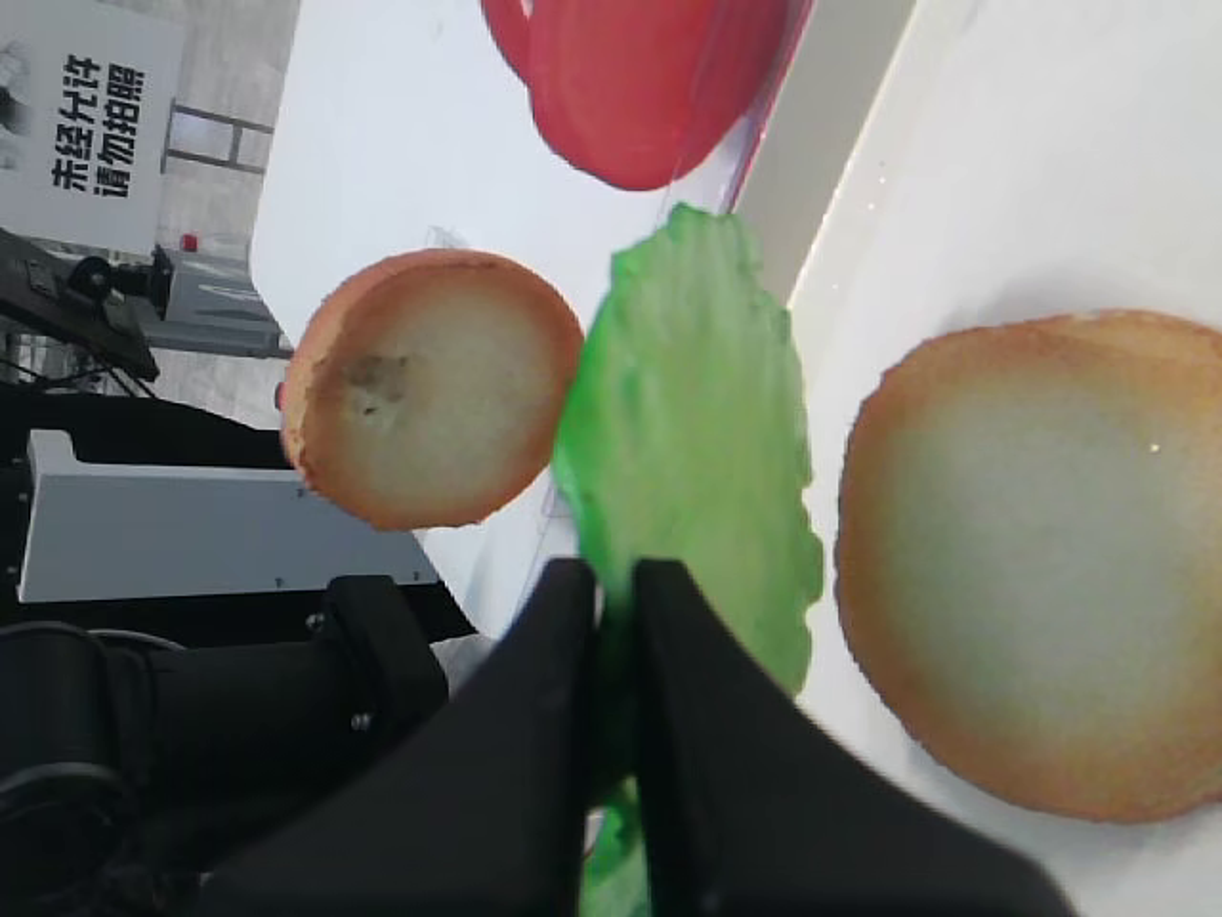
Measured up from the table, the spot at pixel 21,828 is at 14.4 cm.
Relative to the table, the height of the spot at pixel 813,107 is 1.5 cm.
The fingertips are 11.6 cm off the table.
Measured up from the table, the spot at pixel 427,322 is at 7.0 cm.
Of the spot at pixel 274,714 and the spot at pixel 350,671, the spot at pixel 350,671 is lower.
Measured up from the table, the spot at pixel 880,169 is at 0.0 cm.
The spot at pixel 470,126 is 0.0 cm above the table.
